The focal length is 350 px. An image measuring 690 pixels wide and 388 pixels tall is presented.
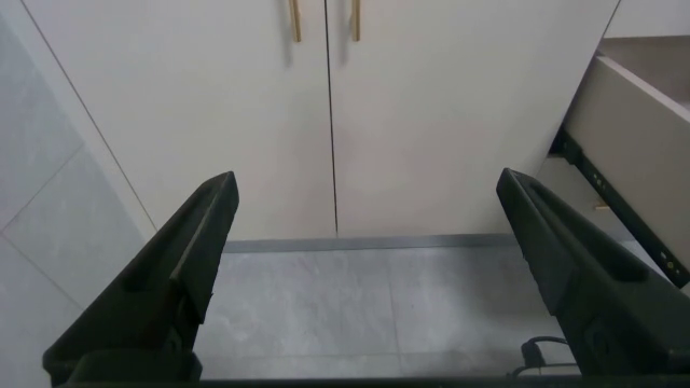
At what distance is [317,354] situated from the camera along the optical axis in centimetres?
75.9

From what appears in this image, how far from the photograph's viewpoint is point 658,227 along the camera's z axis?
1.542 feet

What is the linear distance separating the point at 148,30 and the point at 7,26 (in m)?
0.184

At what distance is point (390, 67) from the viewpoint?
21.81 inches

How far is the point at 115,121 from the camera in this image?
0.589m

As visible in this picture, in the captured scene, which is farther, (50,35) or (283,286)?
(283,286)

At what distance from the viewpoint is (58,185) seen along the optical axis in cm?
54.8

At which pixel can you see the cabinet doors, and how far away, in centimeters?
[323,109], 60.0 centimeters

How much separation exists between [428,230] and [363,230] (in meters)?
0.156

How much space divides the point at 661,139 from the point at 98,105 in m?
0.834

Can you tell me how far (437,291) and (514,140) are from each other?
1.331ft

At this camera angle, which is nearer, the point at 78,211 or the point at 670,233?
the point at 670,233

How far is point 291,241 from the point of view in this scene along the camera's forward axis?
925mm

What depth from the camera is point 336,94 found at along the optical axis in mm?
583

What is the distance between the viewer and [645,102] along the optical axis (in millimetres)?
479

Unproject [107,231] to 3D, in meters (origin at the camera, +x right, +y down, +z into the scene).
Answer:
(-0.455, 0.064, 0.659)

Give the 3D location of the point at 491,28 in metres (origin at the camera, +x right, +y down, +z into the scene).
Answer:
(0.217, -0.253, 0.517)
